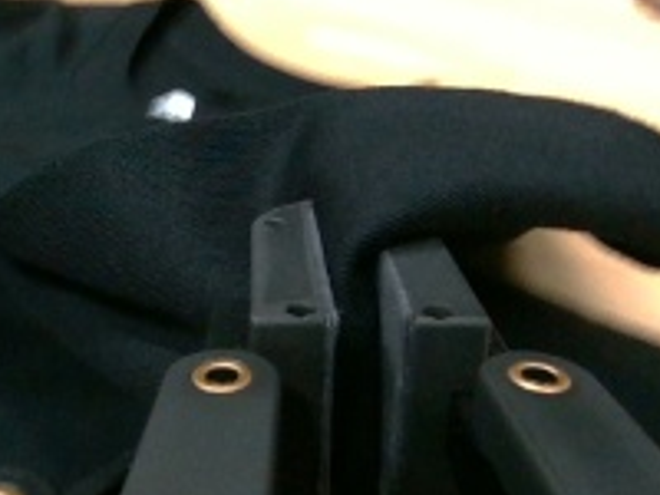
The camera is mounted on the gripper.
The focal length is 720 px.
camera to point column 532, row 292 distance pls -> Approximately 21.4 cm.
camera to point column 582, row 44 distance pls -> Approximately 31.8 cm.
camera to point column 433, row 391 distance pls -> Approximately 7.9 cm.
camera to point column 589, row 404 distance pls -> Approximately 7.0 cm.
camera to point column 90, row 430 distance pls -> Approximately 16.7 cm.
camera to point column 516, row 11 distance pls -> Approximately 34.3 cm.
